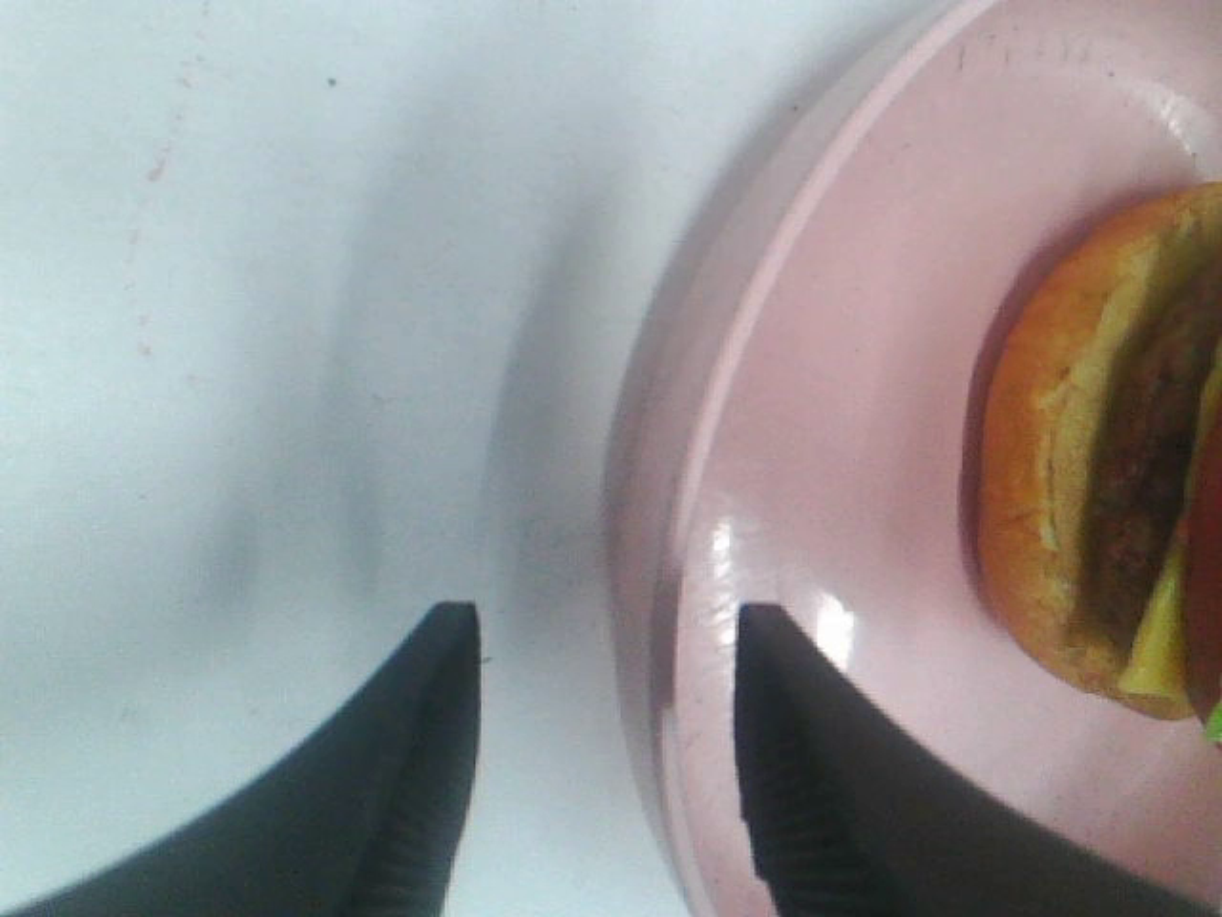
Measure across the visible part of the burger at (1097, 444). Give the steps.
Physical size: about 8.6 cm
Edge pixels: (1097, 228), (1097, 694)
Apparent size = 694 - 228 = 466 px
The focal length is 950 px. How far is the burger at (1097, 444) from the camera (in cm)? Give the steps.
Distance = focal length * physical size / apparent size = 950 * 8.6 / 466 = 17.5 cm
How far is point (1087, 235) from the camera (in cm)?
18.9
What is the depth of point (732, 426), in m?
0.164
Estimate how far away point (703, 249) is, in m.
0.160
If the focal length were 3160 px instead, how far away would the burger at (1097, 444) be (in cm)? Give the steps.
Distance = focal length * physical size / apparent size = 3160 * 8.6 / 466 = 58.3 cm
